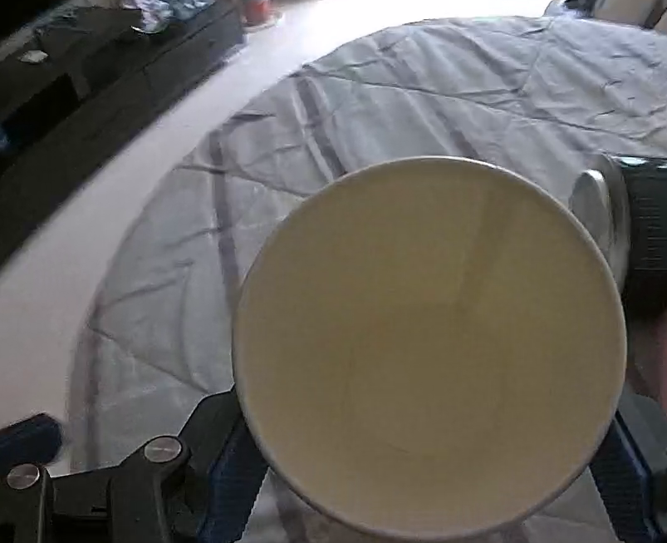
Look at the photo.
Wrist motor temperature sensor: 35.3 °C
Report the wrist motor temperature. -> 35.3 °C
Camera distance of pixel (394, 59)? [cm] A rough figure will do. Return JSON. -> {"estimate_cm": 32}
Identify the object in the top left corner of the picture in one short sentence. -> It is a long, low, dark piece of furniture, like a cabinet or TV stand.
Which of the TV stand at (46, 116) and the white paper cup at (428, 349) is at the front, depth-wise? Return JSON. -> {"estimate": "white paper cup"}
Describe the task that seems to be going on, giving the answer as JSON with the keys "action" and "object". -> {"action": "holding or grasping", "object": "round, cream-coloured cup or bowl"}
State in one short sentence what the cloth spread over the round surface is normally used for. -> It is normally used to cover and protect a table.
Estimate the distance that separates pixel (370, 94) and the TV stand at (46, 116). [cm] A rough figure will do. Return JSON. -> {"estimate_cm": 141}
